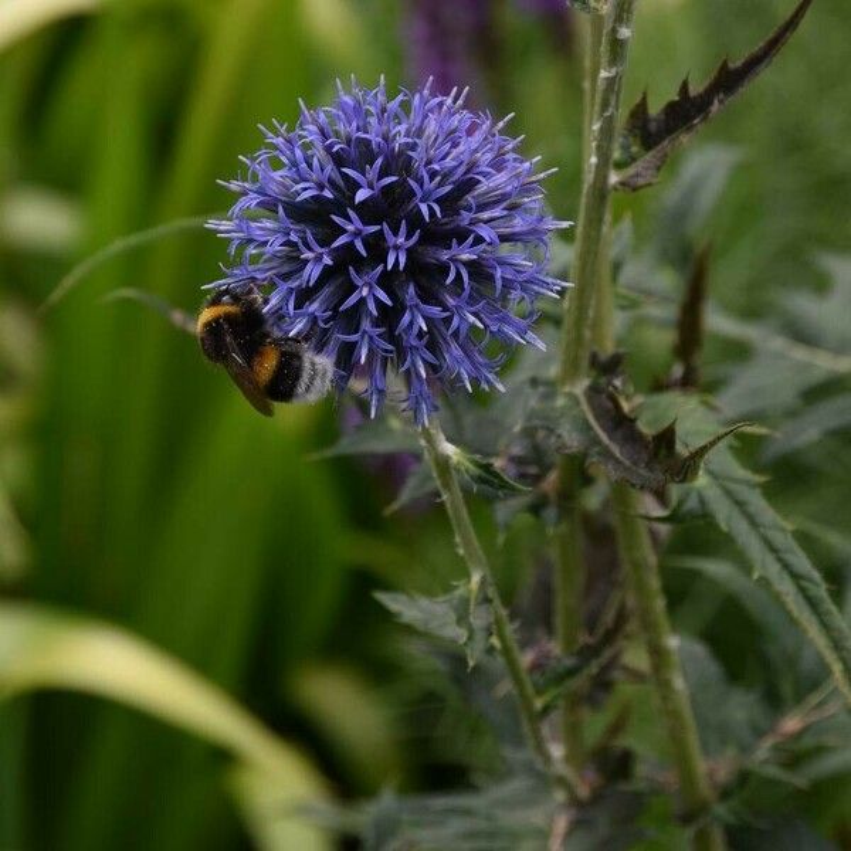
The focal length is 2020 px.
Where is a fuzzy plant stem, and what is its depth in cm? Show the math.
Position in the image: (494, 599)
Endpoints: (426, 426), (573, 797)
Size in the image = √((573 − 426)² + (797 − 426)²) = 399 px
True size ≈ 4.5 cm
Distance = focal length × true size ÷ size in the image = 2020 × 4.5 ÷ 399 = 22.8 cm
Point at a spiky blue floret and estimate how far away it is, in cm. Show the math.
Position in the image: (395, 241)
Endpoints: (253, 156), (539, 341)
Size in the image = √((539 − 253)² + (341 − 156)²) = 341 px
True size ≈ 3.7 cm
Distance = focal length × true size ÷ size in the image = 2020 × 3.7 ÷ 341 = 21.9 cm
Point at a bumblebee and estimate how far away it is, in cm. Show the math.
Position in the image: (260, 352)
Endpoints: (203, 305), (316, 400)
Size in the image = √((316 − 203)² + (400 − 305)²) = 148 px
True size ≈ 1.7 cm
Distance = focal length × true size ÷ size in the image = 2020 × 1.7 ÷ 148 = 23.2 cm
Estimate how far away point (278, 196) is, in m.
0.224
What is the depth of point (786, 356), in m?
0.309
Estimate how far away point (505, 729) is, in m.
0.289
